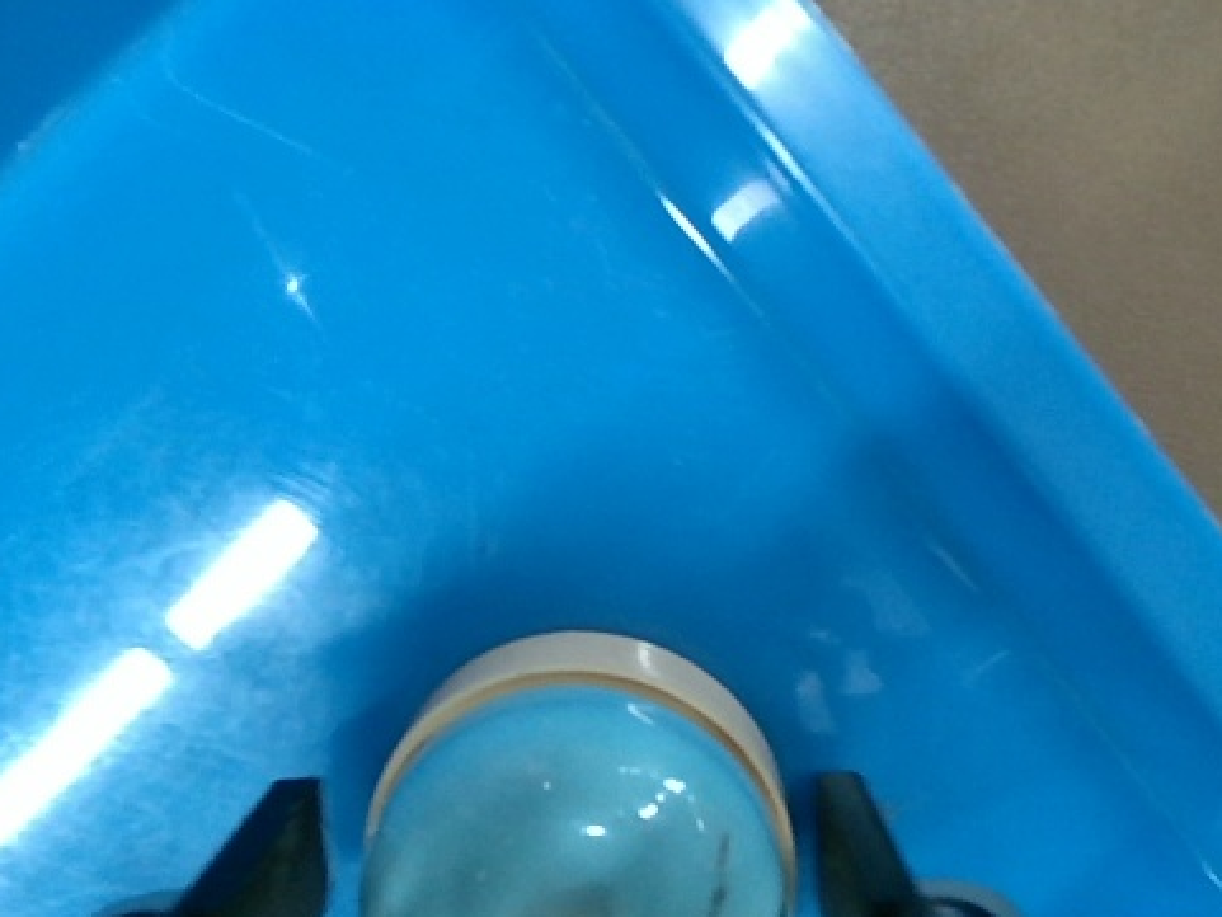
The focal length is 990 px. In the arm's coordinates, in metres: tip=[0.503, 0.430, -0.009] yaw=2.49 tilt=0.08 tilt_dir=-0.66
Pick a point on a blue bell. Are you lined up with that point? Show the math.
Blue bell: pixel (577, 849)
Spot straight below the gripper: (568, 806)
Error right in the image ~ 0.007 m
Error up in the image ~ 0.015 m (as if seen from straight overhead; perspective puts the point's pixel below the landing spot)
Image right, in the arm's axes = (cos(yaw), sin(yaw)) = (cos(2.49), sin(2.49)) = (-0.795, 0.606)
Image up, in the arm's axes = (-sin(yaw), cos(yaw)) = (-0.606, -0.795)
Move = error right * image right + error up * image up = 0.007 * (-0.795, 0.606) + 0.015 * (-0.606, -0.795) = (-0.015, -0.008) m
Goal = tip + move = (0.503, 0.430) + (-0.015, -0.008) = (0.488, 0.422) m
Distance to move = sqrt((-0.015)**2 + (-0.008)**2) = 0.017 m
Lined up (within 0.02 m)? 0.017 < 0.02, so yes
